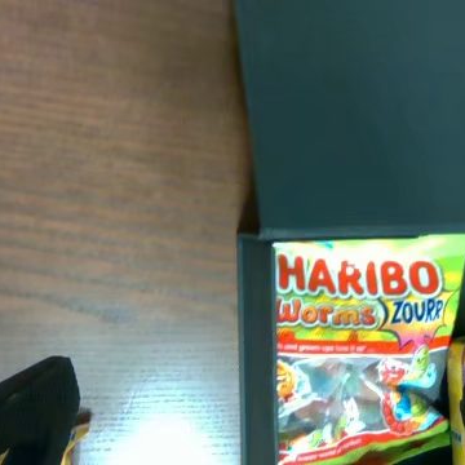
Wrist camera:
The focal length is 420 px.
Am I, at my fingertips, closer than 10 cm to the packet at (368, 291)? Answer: nope
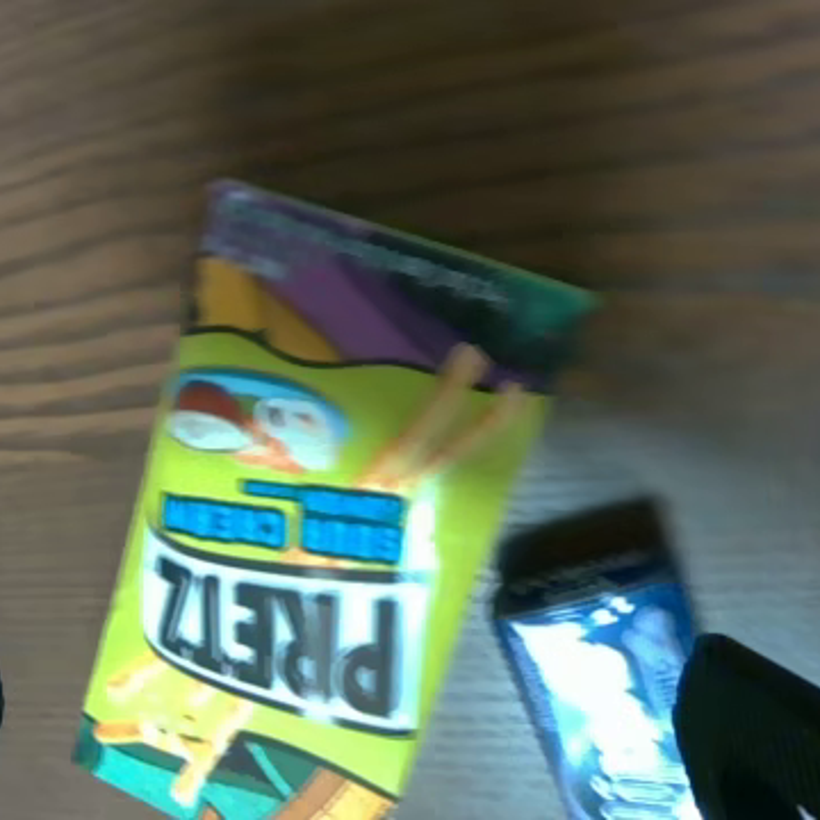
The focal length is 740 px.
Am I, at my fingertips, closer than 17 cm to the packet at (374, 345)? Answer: yep
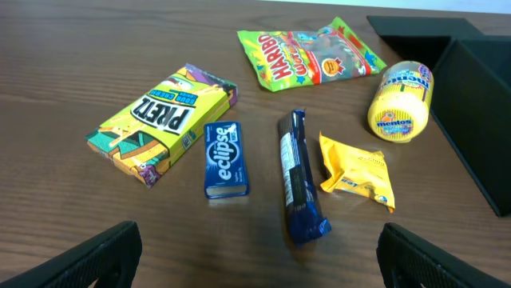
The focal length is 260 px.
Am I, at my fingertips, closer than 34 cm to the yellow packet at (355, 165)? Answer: yep
